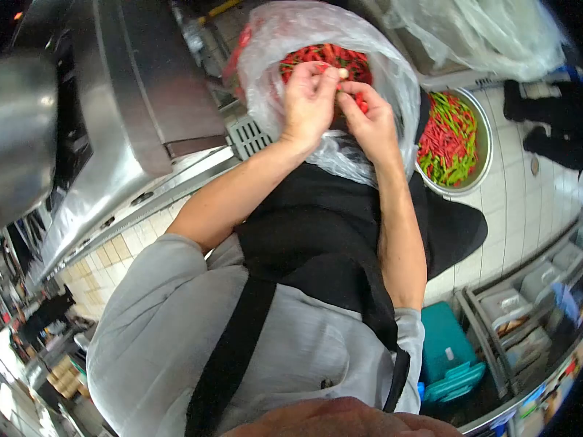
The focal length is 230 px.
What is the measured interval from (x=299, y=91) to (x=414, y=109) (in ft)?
0.640

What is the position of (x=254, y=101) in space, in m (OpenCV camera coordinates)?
(-0.057, -0.189, 0.324)

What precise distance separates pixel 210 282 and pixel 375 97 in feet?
1.036

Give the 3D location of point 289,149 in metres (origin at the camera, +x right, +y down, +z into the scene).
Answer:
(-0.002, -0.093, 0.293)

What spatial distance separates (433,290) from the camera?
109.6cm

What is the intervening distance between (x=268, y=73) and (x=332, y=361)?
427mm

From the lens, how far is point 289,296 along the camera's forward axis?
0.696ft

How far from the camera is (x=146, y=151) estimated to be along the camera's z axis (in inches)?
7.66

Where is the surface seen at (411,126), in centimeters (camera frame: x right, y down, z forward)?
(20.6, -15.4, 31.6)

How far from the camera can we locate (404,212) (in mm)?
307

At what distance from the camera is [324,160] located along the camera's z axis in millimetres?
353

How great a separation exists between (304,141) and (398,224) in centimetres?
18.5

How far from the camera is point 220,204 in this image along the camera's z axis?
11.90 inches

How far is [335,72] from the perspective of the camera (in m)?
0.268

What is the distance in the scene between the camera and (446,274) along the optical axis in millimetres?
1057

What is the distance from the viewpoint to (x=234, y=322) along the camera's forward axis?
15.1 centimetres

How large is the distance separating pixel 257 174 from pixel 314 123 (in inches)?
4.17
